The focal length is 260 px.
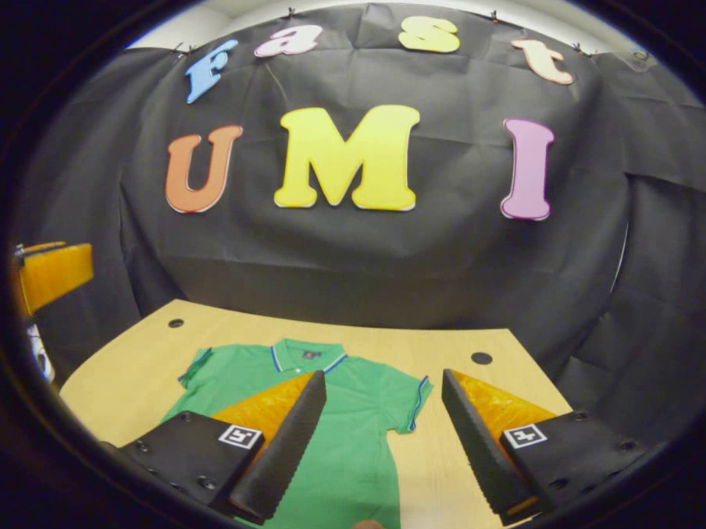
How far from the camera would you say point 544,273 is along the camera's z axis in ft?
1.787

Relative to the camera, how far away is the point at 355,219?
1.944 ft

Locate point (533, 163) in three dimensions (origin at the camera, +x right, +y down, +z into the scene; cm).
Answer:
(45.4, -30.3, 47.0)

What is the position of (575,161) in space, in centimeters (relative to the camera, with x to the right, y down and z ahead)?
(61.6, -34.5, 43.4)

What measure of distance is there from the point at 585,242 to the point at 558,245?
0.112 meters

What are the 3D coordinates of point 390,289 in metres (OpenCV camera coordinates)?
(0.094, 0.071, 0.633)

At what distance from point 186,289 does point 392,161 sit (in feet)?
2.601

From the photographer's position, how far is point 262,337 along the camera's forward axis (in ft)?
1.969

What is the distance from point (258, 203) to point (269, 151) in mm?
163

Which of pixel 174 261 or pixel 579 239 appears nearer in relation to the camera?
pixel 579 239

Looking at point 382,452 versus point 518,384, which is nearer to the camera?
point 382,452

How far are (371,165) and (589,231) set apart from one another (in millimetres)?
659

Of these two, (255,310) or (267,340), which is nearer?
(267,340)

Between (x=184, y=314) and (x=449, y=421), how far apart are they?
794 millimetres

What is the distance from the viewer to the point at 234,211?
2.076 ft

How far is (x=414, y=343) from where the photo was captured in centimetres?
59.1

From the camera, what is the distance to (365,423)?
0.334 m

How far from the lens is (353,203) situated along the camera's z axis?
586mm

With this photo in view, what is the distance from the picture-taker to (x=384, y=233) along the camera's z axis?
58.9 cm

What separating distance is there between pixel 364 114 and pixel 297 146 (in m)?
0.194

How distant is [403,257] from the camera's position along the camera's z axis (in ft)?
1.958

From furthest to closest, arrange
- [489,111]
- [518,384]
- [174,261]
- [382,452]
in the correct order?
1. [174,261]
2. [489,111]
3. [518,384]
4. [382,452]

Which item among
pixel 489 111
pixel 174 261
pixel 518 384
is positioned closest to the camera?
pixel 518 384
